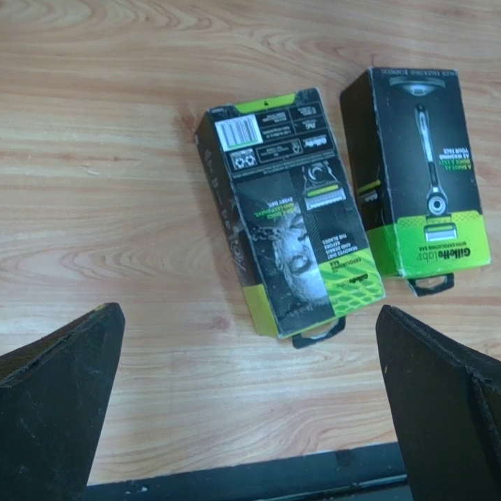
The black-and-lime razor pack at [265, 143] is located 22.8 centimetres from the end effector's fingertips.
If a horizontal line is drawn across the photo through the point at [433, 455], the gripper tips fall above it.
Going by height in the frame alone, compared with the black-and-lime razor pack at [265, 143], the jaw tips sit lower.
